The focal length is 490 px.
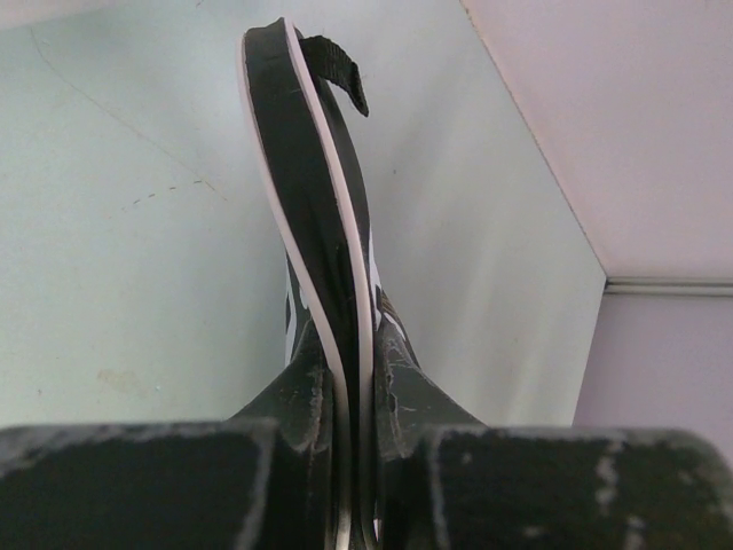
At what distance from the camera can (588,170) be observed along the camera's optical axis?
757 mm

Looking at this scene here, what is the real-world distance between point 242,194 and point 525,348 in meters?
0.489

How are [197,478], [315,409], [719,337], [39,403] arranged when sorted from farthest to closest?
[719,337], [39,403], [315,409], [197,478]

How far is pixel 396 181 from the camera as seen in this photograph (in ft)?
1.650

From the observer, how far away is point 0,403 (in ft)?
0.877

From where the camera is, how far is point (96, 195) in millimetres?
301

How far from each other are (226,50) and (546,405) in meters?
0.661

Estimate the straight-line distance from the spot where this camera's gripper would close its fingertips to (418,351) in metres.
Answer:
0.388

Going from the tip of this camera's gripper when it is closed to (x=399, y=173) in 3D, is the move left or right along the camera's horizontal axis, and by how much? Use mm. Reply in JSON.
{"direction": "right", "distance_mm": 35}

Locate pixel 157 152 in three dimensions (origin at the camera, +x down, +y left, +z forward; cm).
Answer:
(-8.1, 13.9, 32.7)

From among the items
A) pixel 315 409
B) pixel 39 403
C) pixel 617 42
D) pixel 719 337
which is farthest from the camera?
pixel 719 337

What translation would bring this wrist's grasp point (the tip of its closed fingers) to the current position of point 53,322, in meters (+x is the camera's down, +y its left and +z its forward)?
(0.010, 0.180, 0.135)

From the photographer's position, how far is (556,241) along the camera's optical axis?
0.781 meters

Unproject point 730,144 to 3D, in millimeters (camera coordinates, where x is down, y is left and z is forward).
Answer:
(-168, -470, 630)

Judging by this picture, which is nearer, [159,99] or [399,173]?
[159,99]

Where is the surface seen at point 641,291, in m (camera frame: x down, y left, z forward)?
(0.032, -0.534, 0.948)

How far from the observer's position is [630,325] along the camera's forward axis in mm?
929

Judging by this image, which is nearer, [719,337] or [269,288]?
[269,288]

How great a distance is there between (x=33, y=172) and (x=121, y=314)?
3.79 inches

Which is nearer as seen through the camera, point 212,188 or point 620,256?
point 212,188

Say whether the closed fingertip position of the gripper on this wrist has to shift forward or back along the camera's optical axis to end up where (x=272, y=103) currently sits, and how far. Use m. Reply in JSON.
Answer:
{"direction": "back", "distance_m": 0.045}

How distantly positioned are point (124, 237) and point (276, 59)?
24.7 cm

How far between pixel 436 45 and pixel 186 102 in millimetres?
324

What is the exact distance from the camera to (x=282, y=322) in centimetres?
40.1

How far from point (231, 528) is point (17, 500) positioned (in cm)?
1.4

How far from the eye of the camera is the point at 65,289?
0.290 meters

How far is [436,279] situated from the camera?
553 millimetres
